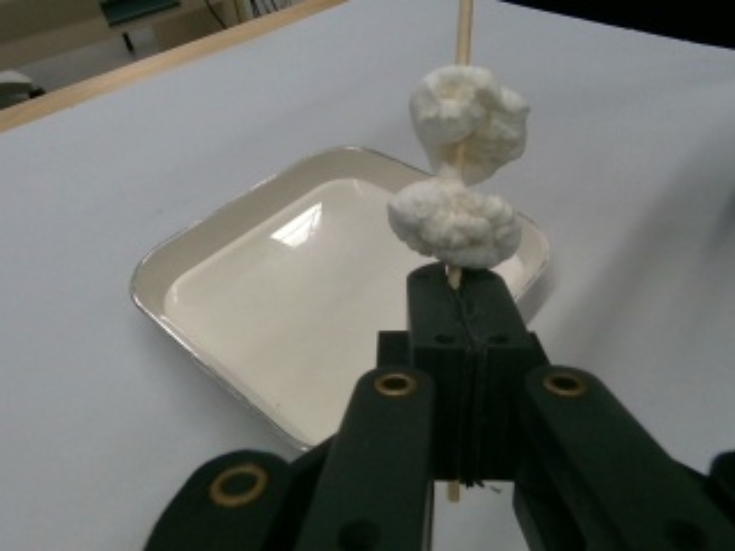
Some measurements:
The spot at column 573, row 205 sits 10.6 inches from the camera.
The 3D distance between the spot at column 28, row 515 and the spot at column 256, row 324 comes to 4.0 inches.
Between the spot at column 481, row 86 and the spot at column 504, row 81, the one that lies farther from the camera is the spot at column 504, row 81.
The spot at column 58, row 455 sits 7.4 inches from the camera.
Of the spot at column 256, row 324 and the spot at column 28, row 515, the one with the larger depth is the spot at column 256, row 324.
